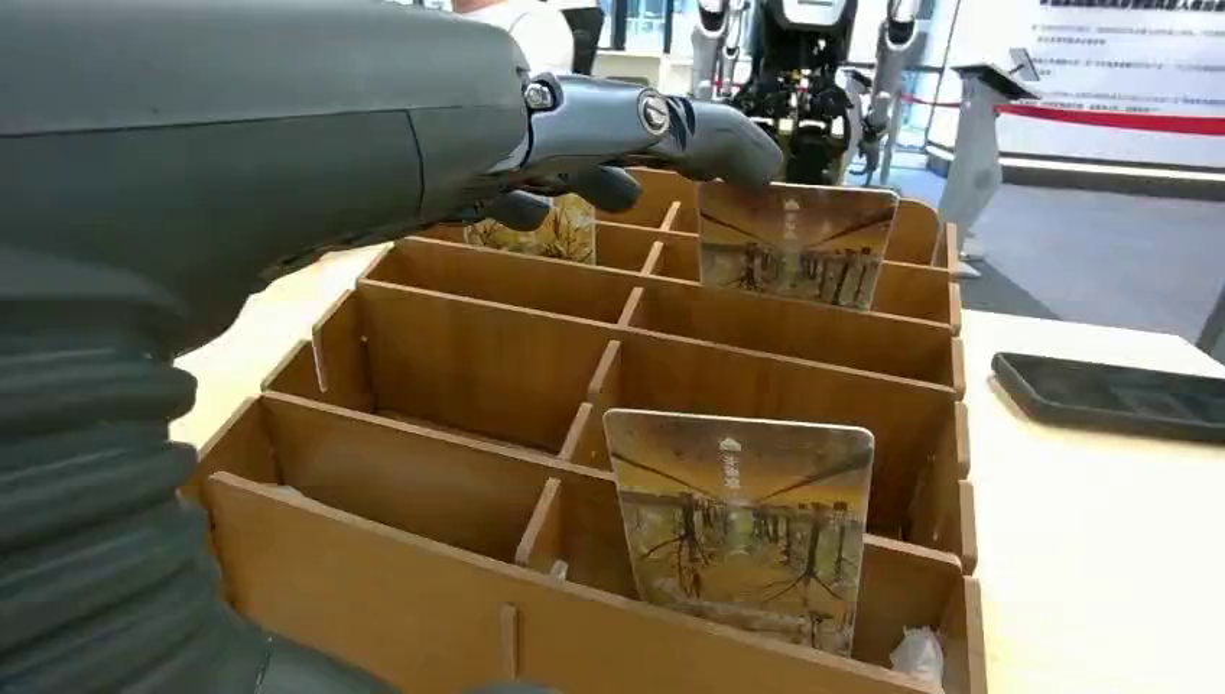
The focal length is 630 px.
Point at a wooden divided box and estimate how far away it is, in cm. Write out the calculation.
Position in the image: (402, 485)
Endpoints: (218, 433), (965, 433)
Size in the image = 965 - 218 = 747 px
Physical size: about 19.9 cm
Depth = focal length * physical size / size in the image = 630 * 19.9 / 747 = 16.8 cm
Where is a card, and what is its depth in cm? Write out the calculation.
Position in the image: (741, 490)
Endpoints: (622, 516), (862, 542)
Size in the image = sqrt((862 - 622)^2 + (542 - 516)^2) = 241 px
Physical size: about 5.1 cm
Depth = focal length * physical size / size in the image = 630 * 5.1 / 241 = 13.3 cm
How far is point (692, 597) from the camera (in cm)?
15.3
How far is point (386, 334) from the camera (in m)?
0.22
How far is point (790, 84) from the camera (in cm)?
209.1
